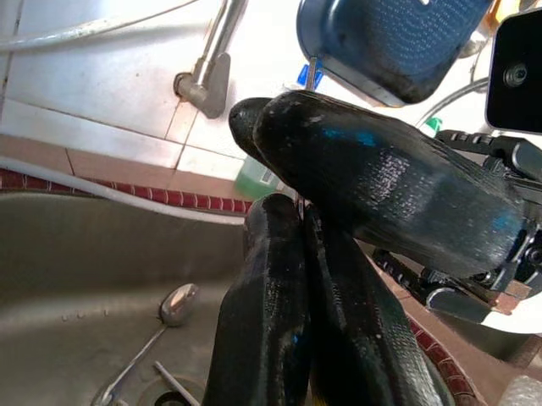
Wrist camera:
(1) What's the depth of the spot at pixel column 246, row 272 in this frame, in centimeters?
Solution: Around 6.5 centimeters.
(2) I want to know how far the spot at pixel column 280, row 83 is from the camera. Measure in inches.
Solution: It's 19.6 inches away.
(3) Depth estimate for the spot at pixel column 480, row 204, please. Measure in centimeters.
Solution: Depth: 7.4 centimeters.
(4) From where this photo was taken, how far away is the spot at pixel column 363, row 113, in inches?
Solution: Its depth is about 2.7 inches.
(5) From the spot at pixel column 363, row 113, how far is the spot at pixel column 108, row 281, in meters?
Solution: Approximately 0.397 meters.
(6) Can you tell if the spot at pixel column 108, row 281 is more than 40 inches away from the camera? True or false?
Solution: false
